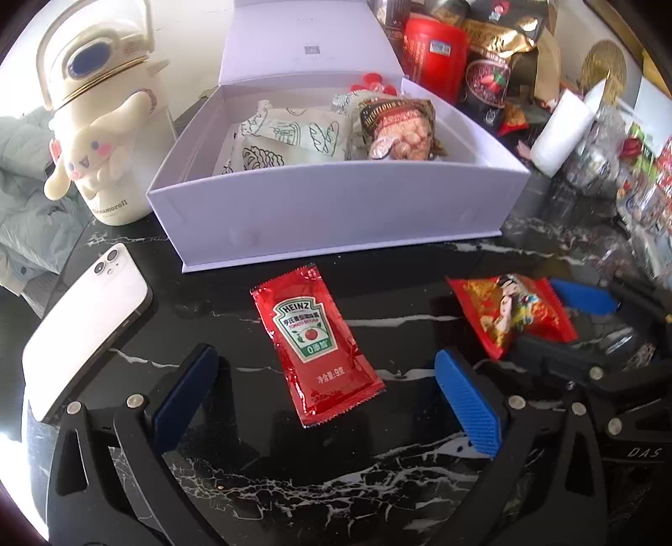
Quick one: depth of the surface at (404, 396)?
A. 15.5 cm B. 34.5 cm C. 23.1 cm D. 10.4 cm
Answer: D
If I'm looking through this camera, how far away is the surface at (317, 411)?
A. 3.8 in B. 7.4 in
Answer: A
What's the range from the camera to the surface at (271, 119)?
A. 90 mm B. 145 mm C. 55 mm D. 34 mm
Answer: B
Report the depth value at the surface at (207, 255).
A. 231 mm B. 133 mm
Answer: B
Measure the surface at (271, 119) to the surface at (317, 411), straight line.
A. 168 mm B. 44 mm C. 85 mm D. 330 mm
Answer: A
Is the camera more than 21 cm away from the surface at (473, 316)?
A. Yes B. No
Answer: B
